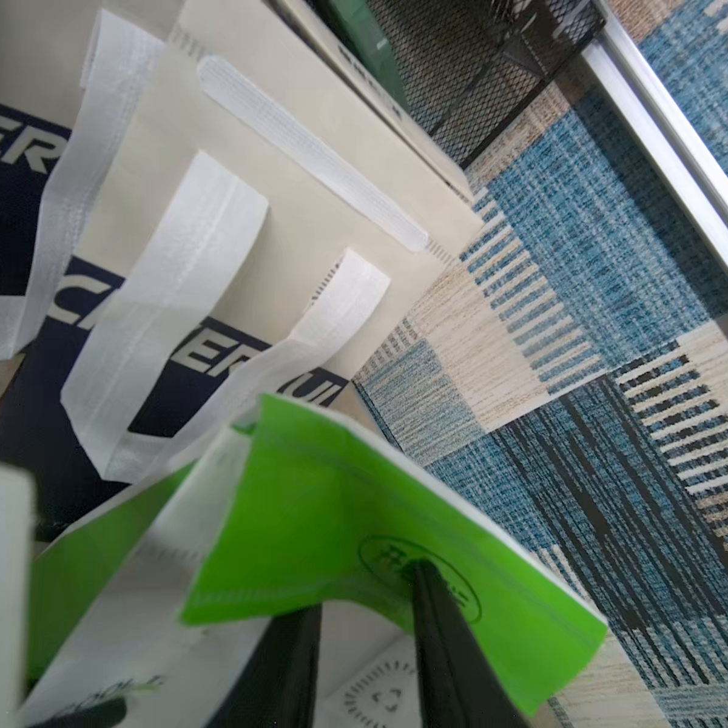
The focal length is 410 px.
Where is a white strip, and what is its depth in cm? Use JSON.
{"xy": [230, 89], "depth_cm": 11.9}
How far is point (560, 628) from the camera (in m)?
0.10
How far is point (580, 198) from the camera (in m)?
0.38
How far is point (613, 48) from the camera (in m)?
0.31
